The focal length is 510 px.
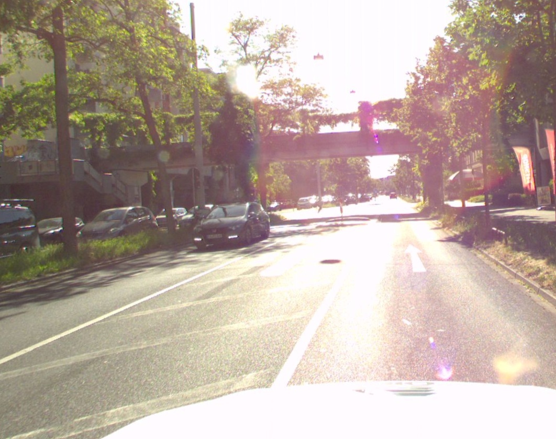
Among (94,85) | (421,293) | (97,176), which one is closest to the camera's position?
(421,293)

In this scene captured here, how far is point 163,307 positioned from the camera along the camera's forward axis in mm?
7951

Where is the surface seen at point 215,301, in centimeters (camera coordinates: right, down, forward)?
(-80, 117, 782)

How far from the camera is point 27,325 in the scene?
7.75 m

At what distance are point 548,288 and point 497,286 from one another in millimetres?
866

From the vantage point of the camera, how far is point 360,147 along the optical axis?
38554mm

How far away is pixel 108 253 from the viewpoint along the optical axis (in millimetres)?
16091

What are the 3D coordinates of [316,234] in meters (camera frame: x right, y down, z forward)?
(1.65, 0.56, 19.59)

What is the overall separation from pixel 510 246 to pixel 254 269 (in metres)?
5.50

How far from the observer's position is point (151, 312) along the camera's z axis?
25.0 feet

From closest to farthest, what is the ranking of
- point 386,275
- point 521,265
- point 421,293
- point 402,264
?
point 421,293 → point 521,265 → point 386,275 → point 402,264

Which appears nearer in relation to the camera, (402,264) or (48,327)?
(48,327)

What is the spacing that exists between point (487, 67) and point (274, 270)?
5655mm

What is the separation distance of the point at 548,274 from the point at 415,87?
51.1ft

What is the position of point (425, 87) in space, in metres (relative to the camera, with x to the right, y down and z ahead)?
(6.59, -5.78, 21.32)

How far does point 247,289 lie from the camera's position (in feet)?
28.6

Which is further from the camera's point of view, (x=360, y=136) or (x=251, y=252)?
(x=360, y=136)

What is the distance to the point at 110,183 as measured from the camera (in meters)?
37.9

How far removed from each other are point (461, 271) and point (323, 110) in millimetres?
27281

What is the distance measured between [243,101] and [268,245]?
20.2 m

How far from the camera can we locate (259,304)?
7.42m

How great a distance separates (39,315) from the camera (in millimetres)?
8380

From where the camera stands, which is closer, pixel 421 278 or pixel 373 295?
pixel 373 295
